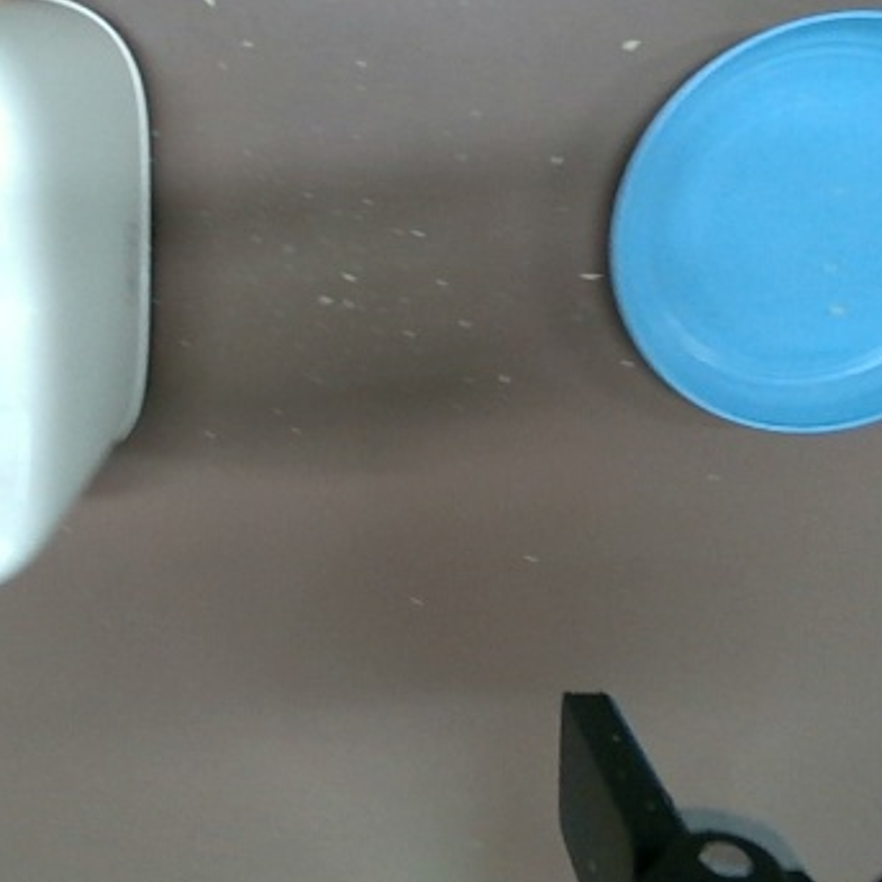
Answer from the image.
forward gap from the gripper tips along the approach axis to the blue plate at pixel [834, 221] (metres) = 0.319
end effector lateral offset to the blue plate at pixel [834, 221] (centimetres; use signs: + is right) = 25.0
